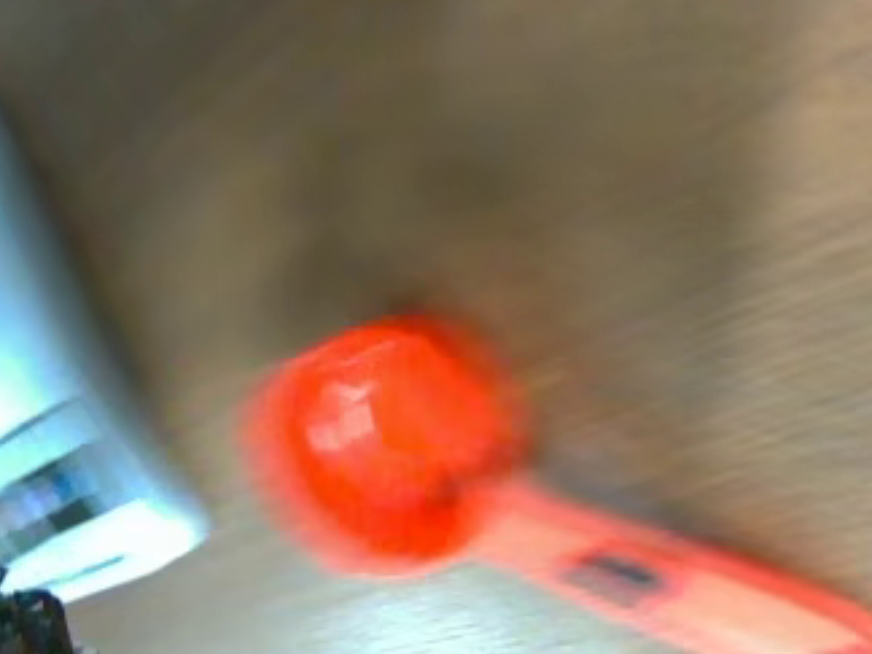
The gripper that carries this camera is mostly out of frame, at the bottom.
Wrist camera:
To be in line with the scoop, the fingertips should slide 3 cm left.
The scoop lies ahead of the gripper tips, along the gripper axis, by 11 cm.
